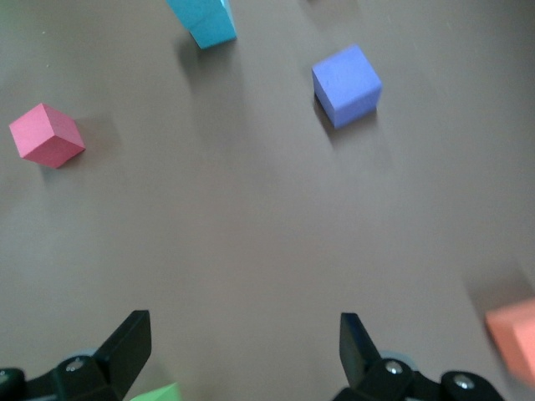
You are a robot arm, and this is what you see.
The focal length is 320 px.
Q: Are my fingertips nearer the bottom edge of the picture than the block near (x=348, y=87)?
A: Yes
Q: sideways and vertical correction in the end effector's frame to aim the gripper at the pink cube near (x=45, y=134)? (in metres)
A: 0.300 metres to the left and 0.121 metres up
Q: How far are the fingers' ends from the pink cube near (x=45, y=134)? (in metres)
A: 0.443 metres
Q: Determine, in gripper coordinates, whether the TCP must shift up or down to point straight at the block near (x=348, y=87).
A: Up
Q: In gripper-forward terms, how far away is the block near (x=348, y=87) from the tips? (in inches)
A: 9.0 inches
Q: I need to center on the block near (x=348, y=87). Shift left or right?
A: Right
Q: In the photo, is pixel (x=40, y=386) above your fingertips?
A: No
